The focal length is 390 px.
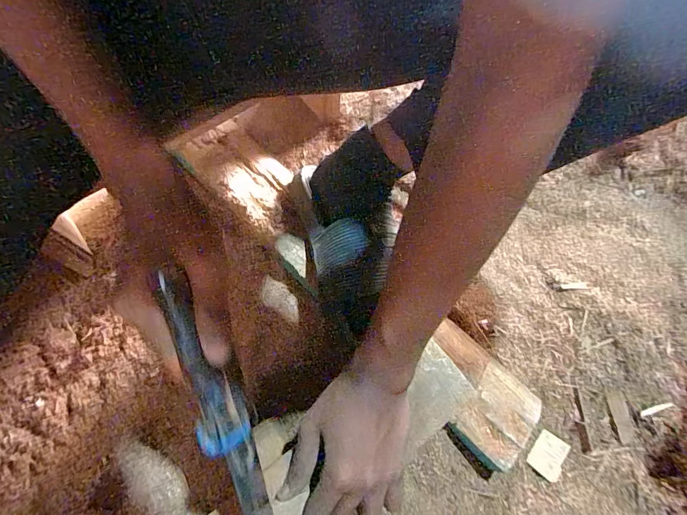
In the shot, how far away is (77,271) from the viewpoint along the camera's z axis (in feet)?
1.515

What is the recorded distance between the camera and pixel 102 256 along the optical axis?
0.477 meters

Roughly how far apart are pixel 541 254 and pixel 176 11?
1.593ft

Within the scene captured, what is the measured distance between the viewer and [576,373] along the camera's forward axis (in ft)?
1.413

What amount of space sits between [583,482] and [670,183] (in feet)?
1.389

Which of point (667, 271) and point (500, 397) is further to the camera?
point (667, 271)

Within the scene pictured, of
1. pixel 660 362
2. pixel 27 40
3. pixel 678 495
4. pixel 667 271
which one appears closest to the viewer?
pixel 27 40

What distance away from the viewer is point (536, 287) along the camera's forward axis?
0.486 meters

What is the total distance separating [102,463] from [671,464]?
1.932ft

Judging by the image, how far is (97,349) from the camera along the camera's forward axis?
0.440 m

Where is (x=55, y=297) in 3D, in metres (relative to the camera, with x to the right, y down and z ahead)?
(-0.341, 0.047, 0.457)

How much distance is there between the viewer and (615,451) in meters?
0.408

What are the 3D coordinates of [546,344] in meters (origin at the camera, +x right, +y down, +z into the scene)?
(0.235, 0.101, 0.448)

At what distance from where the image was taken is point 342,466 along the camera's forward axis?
0.288m

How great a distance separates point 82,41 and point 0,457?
42.0cm

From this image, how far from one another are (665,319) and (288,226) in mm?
465

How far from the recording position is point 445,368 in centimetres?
35.4

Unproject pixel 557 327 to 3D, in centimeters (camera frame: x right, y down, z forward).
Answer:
(25.2, 8.2, 45.4)

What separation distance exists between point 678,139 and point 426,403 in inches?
20.49

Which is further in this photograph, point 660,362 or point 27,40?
point 660,362

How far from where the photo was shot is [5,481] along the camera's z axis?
0.395 meters

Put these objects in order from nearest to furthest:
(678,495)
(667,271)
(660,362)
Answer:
(678,495), (660,362), (667,271)

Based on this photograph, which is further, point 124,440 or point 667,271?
point 667,271
